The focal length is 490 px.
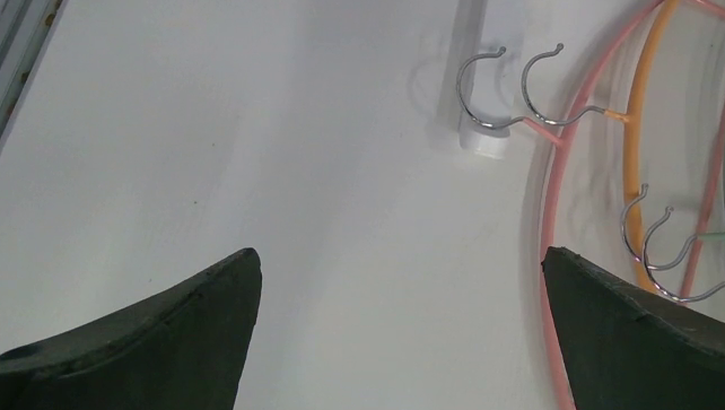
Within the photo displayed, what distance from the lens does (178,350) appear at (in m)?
0.100

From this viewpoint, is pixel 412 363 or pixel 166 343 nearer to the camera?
pixel 166 343

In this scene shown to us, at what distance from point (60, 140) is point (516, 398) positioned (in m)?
0.325

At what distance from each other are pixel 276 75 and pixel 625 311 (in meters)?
0.283

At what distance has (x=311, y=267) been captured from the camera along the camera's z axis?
30.4 cm

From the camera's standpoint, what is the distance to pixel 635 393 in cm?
8.7

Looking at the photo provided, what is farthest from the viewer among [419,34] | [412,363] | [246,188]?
[419,34]

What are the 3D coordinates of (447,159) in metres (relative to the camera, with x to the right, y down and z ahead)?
(0.057, -0.030, 0.319)

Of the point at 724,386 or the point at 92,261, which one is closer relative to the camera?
the point at 724,386

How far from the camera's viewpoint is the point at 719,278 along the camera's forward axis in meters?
0.305

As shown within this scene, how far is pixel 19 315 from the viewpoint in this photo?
29.8cm

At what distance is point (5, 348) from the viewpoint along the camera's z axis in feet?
0.967

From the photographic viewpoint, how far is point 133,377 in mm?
84

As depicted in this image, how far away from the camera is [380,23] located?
33.8 cm

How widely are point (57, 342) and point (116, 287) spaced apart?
236mm

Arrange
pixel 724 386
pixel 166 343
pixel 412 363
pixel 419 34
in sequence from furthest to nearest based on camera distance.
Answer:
pixel 419 34 > pixel 412 363 > pixel 166 343 > pixel 724 386

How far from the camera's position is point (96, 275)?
0.994 ft

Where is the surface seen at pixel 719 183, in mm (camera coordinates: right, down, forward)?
(252, -15, 317)

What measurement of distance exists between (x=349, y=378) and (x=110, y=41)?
0.267 m

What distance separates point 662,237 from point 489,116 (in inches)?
5.69

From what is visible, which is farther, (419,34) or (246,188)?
(419,34)

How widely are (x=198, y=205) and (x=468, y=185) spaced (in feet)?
0.563

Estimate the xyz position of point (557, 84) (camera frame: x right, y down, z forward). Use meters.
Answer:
(0.138, -0.086, 0.330)
